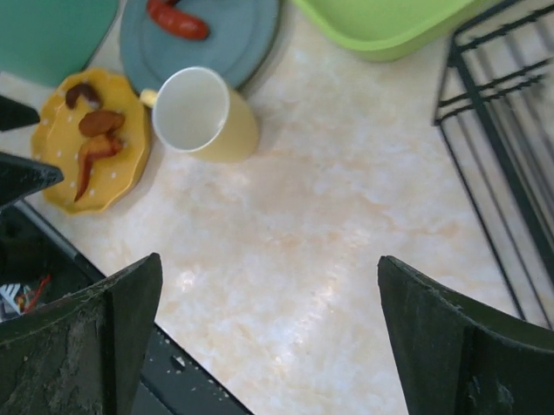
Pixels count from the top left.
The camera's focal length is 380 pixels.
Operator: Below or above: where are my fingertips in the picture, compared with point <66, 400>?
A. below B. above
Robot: B.
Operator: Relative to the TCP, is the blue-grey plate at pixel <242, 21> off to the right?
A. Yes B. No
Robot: B.
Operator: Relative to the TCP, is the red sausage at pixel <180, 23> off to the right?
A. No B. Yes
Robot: A.
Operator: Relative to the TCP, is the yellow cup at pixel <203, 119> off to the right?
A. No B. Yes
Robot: A.
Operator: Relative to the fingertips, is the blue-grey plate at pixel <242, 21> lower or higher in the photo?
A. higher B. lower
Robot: A.
